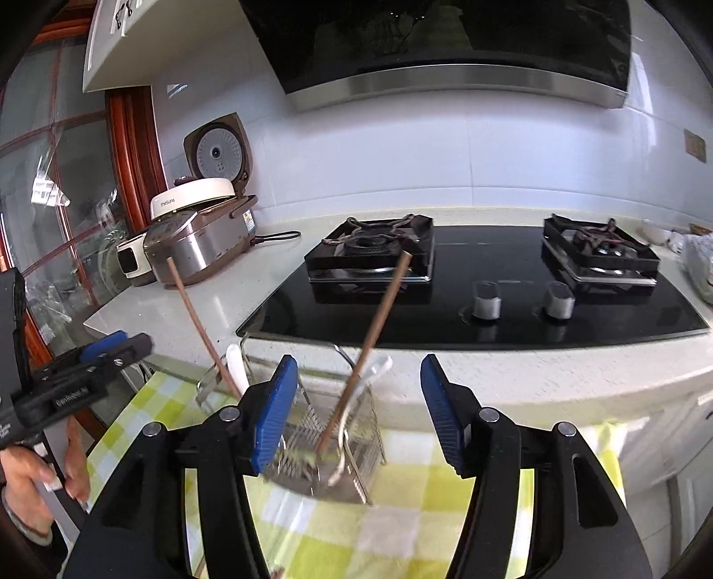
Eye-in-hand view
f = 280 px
> Point to a black gas hob, then give the depth in centimeters.
(x=446, y=294), 38 centimetres
> Figure out whether point (x=493, y=275) or point (x=490, y=143) is nearer the camera. Reply in plain English.
Point (x=493, y=275), I think.
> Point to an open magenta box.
I'd need a view that shows the open magenta box, and this one doesn't.
> Of the green-and-white checked cloth located at (x=401, y=521) and point (x=177, y=321), which has the smaller depth? Reply in plain English.
The green-and-white checked cloth located at (x=401, y=521) is nearer.
